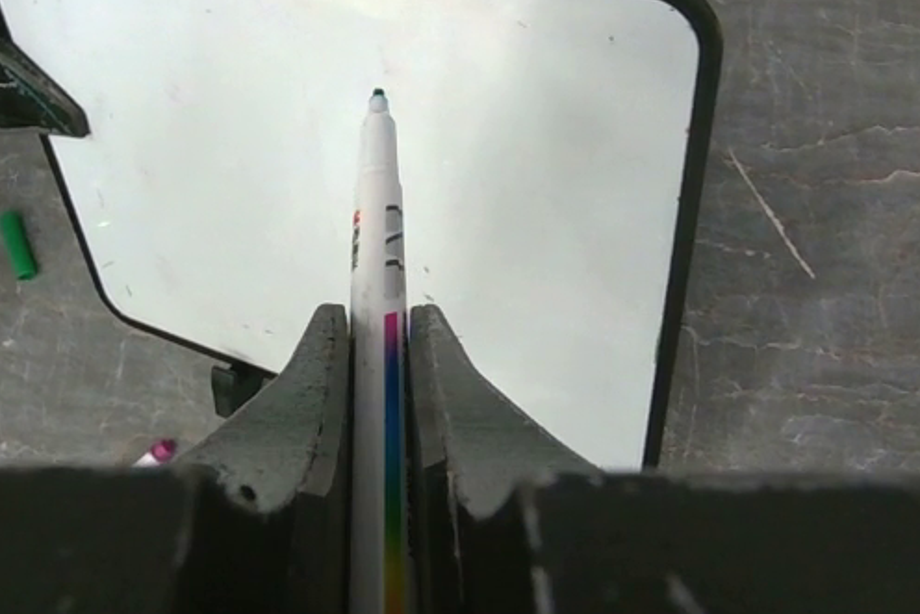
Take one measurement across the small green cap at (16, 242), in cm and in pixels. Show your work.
Actual span ≈ 4.5 cm
Edges: (6, 210), (28, 279)
Span in the image = √((28 - 6)² + (279 - 210)²) = 72 px
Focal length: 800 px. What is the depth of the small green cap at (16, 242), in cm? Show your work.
Depth = focal length · actual span / span in the image = 800 · 4.5 / 72 = 50.0 cm
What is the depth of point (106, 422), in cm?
44.3
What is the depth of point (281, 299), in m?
0.37
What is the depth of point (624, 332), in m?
0.28
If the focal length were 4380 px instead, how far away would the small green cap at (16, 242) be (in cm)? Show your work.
Depth = focal length · actual span / span in the image = 4380 · 4.5 / 72 = 273.8 cm
